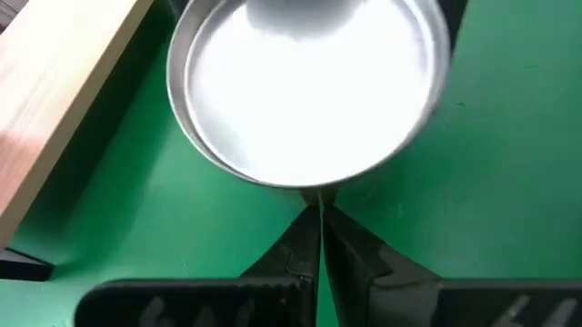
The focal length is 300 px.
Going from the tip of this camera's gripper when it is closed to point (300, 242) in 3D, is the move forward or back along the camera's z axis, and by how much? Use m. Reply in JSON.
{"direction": "back", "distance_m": 0.036}

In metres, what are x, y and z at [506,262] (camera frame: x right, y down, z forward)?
(0.098, 0.045, 0.135)

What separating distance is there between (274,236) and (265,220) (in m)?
0.012

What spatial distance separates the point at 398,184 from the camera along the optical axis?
0.541ft

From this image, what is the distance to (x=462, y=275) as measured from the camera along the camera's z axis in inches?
5.43

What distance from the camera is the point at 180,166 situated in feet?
0.728

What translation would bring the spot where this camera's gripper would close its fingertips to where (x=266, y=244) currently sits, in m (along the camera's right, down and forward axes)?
(-0.026, 0.028, 0.066)

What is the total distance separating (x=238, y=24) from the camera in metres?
0.105

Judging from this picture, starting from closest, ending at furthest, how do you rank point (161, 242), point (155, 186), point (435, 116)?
point (435, 116), point (161, 242), point (155, 186)

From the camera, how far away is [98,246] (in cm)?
21.4

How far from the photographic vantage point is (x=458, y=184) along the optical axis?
0.156m

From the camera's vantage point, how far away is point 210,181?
20.7cm

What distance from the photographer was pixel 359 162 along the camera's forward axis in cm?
8.5

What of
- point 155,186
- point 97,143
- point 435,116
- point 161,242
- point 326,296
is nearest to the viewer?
point 326,296

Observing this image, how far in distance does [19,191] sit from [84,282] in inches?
2.91

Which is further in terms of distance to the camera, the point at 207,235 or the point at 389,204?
the point at 207,235

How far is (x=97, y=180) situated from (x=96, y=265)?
74 mm

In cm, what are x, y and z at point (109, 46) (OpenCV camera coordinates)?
(-14.7, -9.5, 23.3)

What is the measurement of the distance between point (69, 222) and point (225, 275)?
151 mm

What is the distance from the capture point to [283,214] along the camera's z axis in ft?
0.591

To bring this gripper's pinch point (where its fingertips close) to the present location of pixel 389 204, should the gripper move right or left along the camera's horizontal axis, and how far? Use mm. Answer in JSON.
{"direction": "right", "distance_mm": 43}

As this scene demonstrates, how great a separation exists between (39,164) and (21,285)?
0.328 ft

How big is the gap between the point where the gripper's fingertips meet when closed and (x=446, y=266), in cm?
7.7

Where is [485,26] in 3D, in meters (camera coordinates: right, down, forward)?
(0.126, -0.092, 0.192)

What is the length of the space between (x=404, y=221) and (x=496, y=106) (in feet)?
0.283

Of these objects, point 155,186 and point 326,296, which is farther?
point 155,186

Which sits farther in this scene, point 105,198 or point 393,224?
point 105,198
